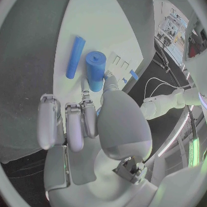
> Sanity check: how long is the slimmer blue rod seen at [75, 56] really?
0.051 metres
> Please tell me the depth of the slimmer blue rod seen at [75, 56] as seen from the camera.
0.077 metres
